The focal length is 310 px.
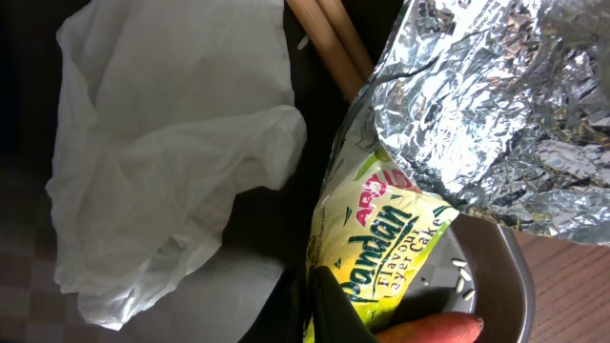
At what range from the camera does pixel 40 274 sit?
11.2 centimetres

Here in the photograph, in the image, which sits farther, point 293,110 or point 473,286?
point 473,286

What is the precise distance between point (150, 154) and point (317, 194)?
0.190 ft

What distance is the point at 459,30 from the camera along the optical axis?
0.07 m

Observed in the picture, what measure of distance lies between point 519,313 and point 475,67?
4.13 inches

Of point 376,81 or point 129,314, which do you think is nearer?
point 376,81

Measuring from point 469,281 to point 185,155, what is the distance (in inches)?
4.79

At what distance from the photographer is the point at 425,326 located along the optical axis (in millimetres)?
118

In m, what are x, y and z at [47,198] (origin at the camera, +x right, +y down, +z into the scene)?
(-0.090, 0.009, 0.107)

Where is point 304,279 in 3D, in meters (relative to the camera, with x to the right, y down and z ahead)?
(-0.001, 0.031, 0.089)

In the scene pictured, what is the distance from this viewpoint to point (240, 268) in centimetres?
11.9

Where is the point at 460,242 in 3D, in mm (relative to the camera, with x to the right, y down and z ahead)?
(62, 28, 125)

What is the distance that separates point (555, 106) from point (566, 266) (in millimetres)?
108

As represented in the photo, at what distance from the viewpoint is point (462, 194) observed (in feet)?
0.23

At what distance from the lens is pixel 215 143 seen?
88mm

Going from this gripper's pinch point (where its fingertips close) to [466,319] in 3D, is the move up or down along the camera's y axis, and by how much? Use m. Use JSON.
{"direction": "down", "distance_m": 0.023}

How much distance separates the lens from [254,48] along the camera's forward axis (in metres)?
0.09

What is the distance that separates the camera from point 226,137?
0.09 metres

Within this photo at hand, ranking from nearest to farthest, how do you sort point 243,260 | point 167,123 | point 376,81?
point 376,81 → point 167,123 → point 243,260

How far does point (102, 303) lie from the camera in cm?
9.0

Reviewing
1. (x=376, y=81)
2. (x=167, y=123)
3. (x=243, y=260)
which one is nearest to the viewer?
(x=376, y=81)

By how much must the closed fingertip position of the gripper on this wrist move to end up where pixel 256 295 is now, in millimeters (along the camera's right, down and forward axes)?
(-19, 15, 27)

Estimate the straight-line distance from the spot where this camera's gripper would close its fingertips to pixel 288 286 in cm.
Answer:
2.0

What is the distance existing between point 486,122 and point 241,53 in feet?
0.22

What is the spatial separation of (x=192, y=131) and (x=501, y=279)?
0.13m

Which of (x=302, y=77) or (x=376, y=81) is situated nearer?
(x=376, y=81)

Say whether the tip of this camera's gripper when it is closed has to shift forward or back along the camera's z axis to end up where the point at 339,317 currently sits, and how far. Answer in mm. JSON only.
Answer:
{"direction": "back", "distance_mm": 33}
